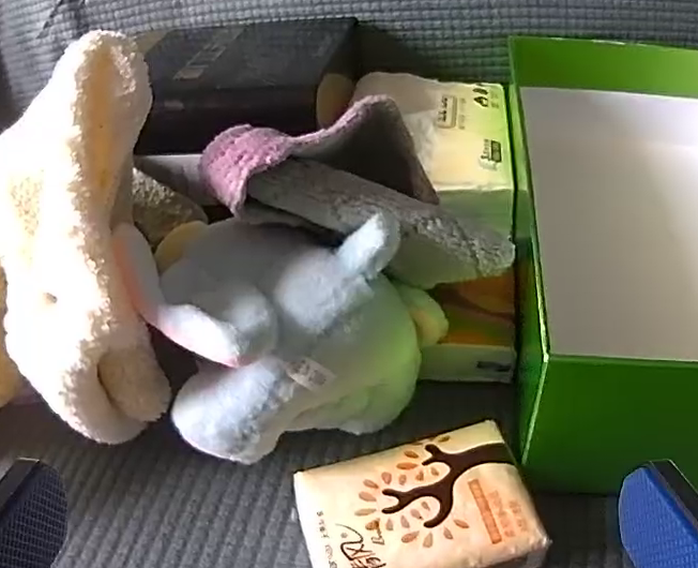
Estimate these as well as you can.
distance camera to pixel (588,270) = 0.266 meters
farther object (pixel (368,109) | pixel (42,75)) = pixel (42,75)
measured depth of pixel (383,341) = 0.206 meters
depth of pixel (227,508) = 0.211 meters
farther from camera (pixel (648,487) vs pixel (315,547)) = pixel (315,547)
